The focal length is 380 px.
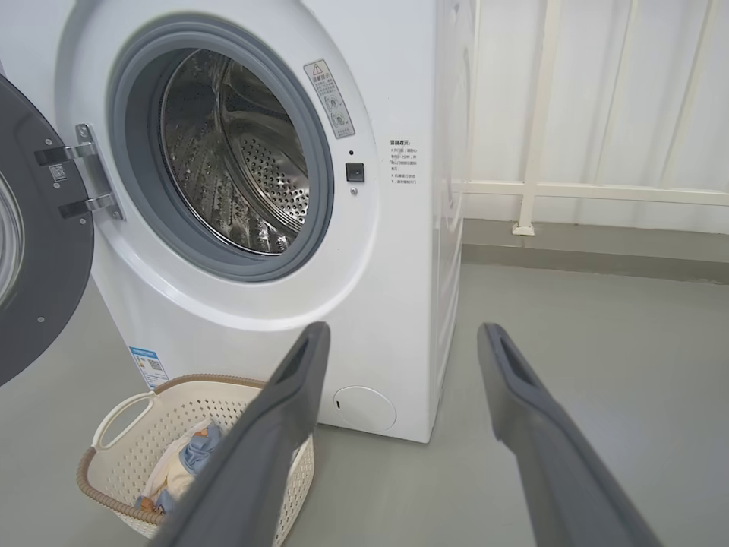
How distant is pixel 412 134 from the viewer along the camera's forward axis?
378 millimetres

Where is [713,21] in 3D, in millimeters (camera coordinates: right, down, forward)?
(888, -645, 852)

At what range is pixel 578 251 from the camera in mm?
1123

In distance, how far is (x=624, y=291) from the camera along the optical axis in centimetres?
101.2

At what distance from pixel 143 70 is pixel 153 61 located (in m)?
0.02

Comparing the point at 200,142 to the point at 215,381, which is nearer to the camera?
the point at 215,381

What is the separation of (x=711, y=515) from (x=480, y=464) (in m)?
0.32

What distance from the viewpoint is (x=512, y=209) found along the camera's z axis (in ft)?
4.17

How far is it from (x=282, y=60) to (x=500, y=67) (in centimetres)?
90.3

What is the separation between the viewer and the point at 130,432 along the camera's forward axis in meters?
0.56

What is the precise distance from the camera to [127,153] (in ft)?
1.72

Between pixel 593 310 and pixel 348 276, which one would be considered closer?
pixel 348 276

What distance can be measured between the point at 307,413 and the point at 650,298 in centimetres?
119.5

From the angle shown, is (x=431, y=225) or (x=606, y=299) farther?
(x=606, y=299)

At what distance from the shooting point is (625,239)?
3.844 feet

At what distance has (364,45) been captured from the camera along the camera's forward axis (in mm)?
354

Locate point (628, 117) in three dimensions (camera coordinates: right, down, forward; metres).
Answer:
(0.764, -0.454, 1.025)
